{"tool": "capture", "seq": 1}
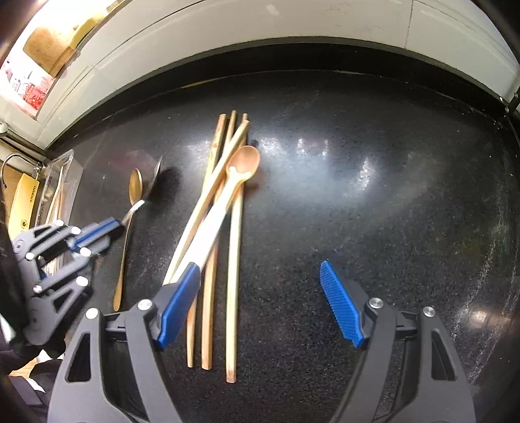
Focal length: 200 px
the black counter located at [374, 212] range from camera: 13.3 cm
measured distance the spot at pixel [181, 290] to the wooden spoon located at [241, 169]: 9.9 cm
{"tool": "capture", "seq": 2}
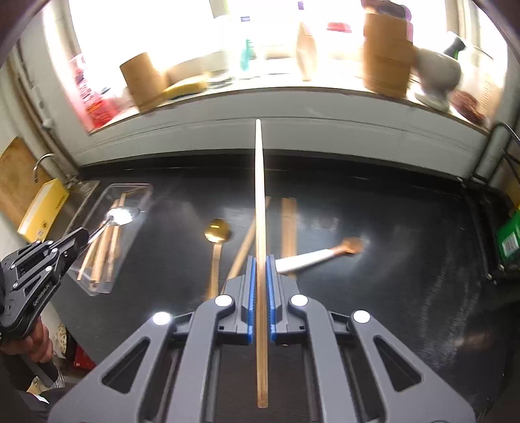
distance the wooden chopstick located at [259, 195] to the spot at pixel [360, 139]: 28.1 cm
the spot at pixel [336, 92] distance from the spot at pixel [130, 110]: 52.7 cm
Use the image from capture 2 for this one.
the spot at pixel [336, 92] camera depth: 26.6 cm
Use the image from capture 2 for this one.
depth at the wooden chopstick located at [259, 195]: 14.8 cm
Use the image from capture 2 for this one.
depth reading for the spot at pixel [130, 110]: 42.2 cm
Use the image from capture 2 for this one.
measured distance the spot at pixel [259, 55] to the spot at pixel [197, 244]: 36.1 cm
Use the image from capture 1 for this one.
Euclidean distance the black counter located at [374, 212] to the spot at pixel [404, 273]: 5.3 cm
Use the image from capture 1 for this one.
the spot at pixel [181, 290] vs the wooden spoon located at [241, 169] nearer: the spot at pixel [181, 290]
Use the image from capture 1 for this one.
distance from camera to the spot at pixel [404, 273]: 11.5 cm
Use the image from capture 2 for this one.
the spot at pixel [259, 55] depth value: 27.9 cm
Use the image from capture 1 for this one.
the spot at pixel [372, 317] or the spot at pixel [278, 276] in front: the spot at pixel [372, 317]
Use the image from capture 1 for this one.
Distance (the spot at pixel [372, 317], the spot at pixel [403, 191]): 11.3 cm
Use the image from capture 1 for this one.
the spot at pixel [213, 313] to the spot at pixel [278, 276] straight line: 6.1 cm
